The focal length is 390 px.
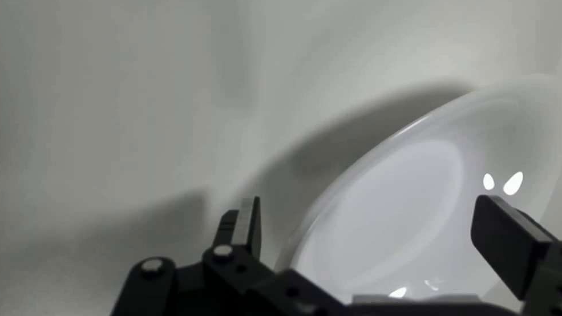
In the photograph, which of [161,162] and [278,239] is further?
[278,239]

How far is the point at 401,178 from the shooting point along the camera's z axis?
8.73 inches

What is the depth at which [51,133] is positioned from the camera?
129 mm

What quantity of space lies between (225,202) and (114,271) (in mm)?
55

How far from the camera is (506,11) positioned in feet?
0.649

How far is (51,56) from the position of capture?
118 millimetres

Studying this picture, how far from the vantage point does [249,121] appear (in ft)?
0.528

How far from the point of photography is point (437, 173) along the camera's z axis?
0.767 feet

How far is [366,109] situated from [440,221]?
0.121 meters

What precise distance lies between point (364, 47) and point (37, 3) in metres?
0.119

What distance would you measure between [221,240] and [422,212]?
0.167 meters

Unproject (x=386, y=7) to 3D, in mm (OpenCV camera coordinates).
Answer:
(44, -63, 163)

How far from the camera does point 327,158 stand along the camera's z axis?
19.2 cm

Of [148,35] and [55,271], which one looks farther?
[55,271]

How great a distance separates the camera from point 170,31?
0.130 metres

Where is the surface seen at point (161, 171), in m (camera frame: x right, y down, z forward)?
(-0.047, 0.006, 0.154)

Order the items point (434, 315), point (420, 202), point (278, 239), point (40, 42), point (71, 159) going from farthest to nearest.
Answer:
1. point (420, 202)
2. point (278, 239)
3. point (71, 159)
4. point (40, 42)
5. point (434, 315)

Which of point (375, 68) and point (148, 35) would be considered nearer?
point (148, 35)

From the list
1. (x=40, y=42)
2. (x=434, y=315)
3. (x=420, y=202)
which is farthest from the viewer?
(x=420, y=202)

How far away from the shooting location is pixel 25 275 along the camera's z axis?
5.90 inches

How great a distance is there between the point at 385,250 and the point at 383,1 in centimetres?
15.8

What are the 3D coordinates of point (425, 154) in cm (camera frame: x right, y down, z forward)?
(8.2, -0.2, 21.9)

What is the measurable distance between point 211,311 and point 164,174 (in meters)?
0.062
